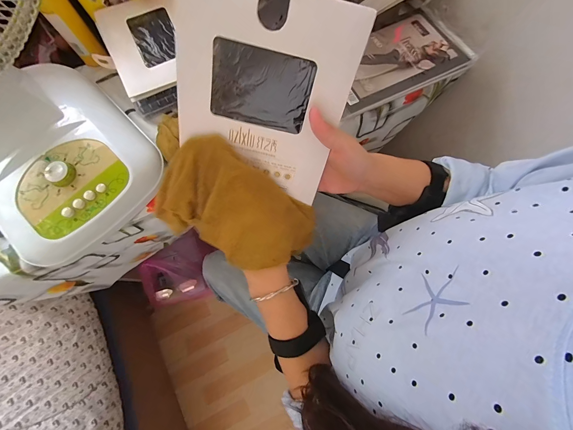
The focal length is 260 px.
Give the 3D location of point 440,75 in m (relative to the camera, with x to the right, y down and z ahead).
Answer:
(0.261, -0.237, 0.440)

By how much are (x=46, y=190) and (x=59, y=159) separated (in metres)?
0.050

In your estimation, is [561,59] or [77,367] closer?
[561,59]

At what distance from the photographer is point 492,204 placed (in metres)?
0.244

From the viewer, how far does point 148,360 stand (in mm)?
1027

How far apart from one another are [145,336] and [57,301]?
0.486m

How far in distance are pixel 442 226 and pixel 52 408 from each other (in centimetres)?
84.9

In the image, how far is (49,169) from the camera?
14.76 inches

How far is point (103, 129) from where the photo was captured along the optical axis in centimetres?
41.2

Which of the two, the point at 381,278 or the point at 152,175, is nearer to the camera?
the point at 381,278

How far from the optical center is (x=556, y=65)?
0.434m

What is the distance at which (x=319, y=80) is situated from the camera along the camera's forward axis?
0.237m

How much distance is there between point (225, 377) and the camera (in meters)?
1.057

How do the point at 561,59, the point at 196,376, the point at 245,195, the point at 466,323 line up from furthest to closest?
1. the point at 196,376
2. the point at 561,59
3. the point at 245,195
4. the point at 466,323

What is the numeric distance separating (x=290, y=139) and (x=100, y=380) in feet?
2.506

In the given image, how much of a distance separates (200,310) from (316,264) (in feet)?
2.267

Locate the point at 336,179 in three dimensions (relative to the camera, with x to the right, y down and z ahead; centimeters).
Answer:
(5.9, -4.3, 30.9)

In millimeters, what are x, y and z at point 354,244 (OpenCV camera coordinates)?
(154, 67, 583)

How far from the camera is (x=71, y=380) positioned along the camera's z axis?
606 millimetres

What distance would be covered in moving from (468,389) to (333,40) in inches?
10.89

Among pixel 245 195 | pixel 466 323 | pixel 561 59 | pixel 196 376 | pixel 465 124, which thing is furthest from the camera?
pixel 196 376

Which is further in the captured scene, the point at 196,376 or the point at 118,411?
the point at 196,376

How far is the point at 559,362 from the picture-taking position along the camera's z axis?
13.1cm
